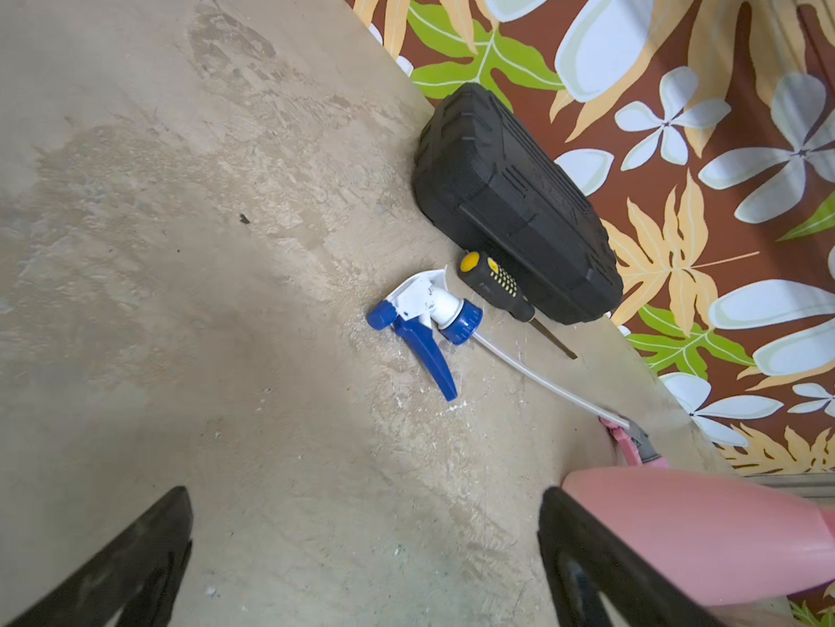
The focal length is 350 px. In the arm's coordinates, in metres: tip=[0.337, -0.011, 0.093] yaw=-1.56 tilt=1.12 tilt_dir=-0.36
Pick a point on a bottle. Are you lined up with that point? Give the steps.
Bottle: pixel (742, 543)
Going straight down, the gripper lands at: (256, 516)
Offset right in the image ~ 0.253 m
Offset up in the image ~ -0.013 m
Image right, in the arm's axes = (cos(yaw), sin(yaw)) = (cos(-1.56), sin(-1.56)) = (0.011, -1.000)
Image up, in the arm's axes = (-sin(yaw), cos(yaw)) = (1.000, 0.011)
Move = offset right * image right + offset up * image up = 0.253 * (0.011, -1.000) + (-0.013) * (1.000, 0.011) = (-0.010, -0.253) m
Target = tip + move = (0.337, -0.011) + (-0.010, -0.253) = (0.327, -0.264) m
Length of the move = sqrt((-0.010)**2 + (-0.253)**2) = 0.253 m
Lined up (within 0.02 m)? 0.253 >= 0.02, so no
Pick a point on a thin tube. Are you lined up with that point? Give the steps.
Thin tube: pixel (520, 367)
Going straight down, the gripper lands at: (256, 516)
Offset right in the image ~ 0.222 m
Offset up in the image ~ 0.112 m
Image right, in the arm's axes = (cos(yaw), sin(yaw)) = (cos(-1.56), sin(-1.56)) = (0.011, -1.000)
Image up, in the arm's axes = (-sin(yaw), cos(yaw)) = (1.000, 0.011)
Move = offset right * image right + offset up * image up = 0.222 * (0.011, -1.000) + 0.112 * (1.000, 0.011) = (0.114, -0.221) m
Target = tip + move = (0.337, -0.011) + (0.114, -0.221) = (0.451, -0.232) m
Length of the move = sqrt(0.114**2 + (-0.221)**2) = 0.249 m
Lined up (within 0.02 m)? 0.249 >= 0.02, so no
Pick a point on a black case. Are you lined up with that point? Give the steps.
Black case: pixel (491, 190)
Going straight down, the gripper lands at: (256, 516)
Offset right in the image ~ 0.128 m
Offset up in the image ~ 0.208 m
Image right, in the arm's axes = (cos(yaw), sin(yaw)) = (cos(-1.56), sin(-1.56)) = (0.011, -1.000)
Image up, in the arm's axes = (-sin(yaw), cos(yaw)) = (1.000, 0.011)
Move = offset right * image right + offset up * image up = 0.128 * (0.011, -1.000) + 0.208 * (1.000, 0.011) = (0.209, -0.126) m
Target = tip + move = (0.337, -0.011) + (0.209, -0.126) = (0.546, -0.137) m
Length of the move = sqrt(0.209**2 + (-0.126)**2) = 0.244 m
Lined up (within 0.02 m)? 0.244 >= 0.02, so no
